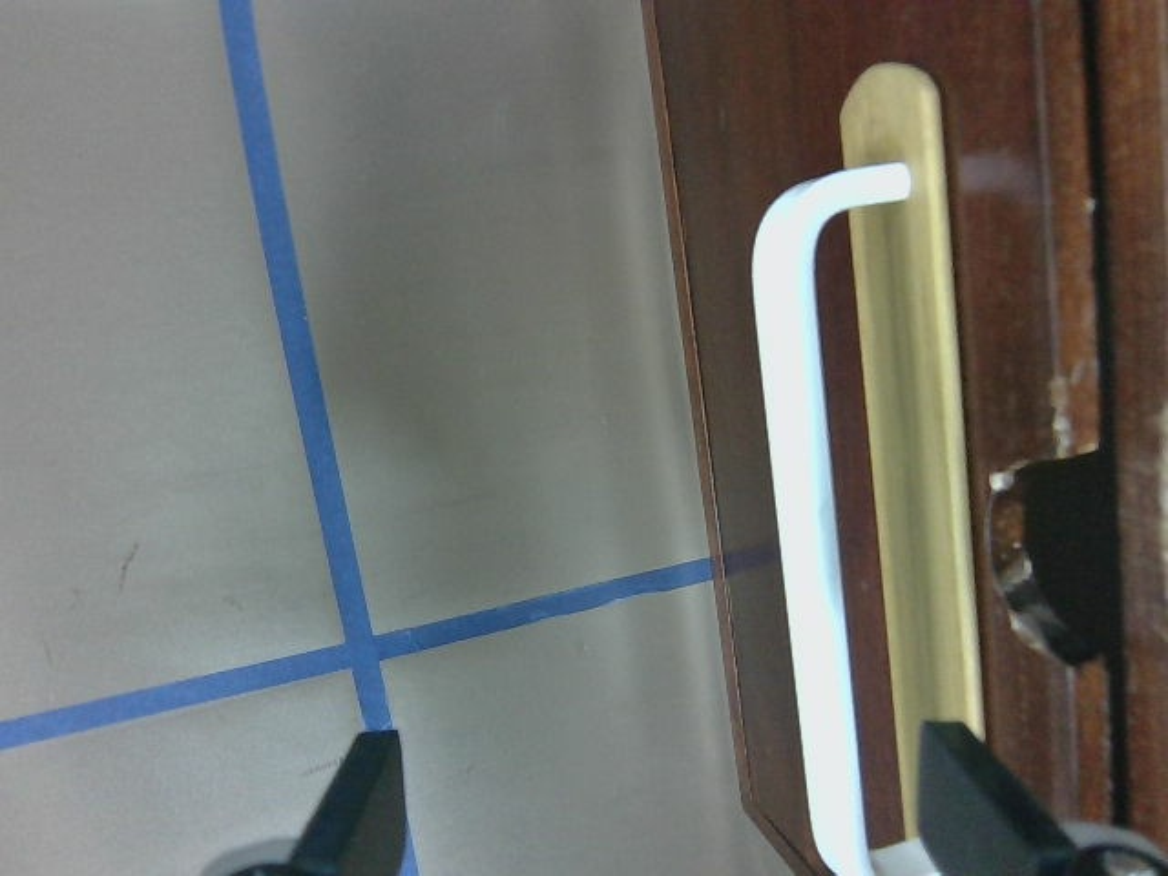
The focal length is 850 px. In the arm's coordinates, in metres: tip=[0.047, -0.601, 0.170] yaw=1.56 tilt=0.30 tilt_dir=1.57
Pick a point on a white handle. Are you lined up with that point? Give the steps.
White handle: pixel (796, 218)
Where the gripper would land: (493, 545)
Error right in the picture: about 0.033 m
Error up in the picture: about 0.099 m
Picture right, in the arm's axes = (cos(yaw), sin(yaw)) = (cos(1.56), sin(1.56)) = (0.011, 1.000)
Picture up, in the arm's axes = (-sin(yaw), cos(yaw)) = (-1.000, 0.011)
Move = error right * picture right + error up * picture up = 0.033 * (0.011, 1.000) + 0.099 * (-1.000, 0.011) = (-0.099, 0.034) m
Target = tip + move = (0.047, -0.601) + (-0.099, 0.034) = (-0.052, -0.567) m
Distance to move = sqrt((-0.099)^2 + 0.034^2) = 0.105 m
Lined up (within 0.02 m)? 0.105 >= 0.02, so no
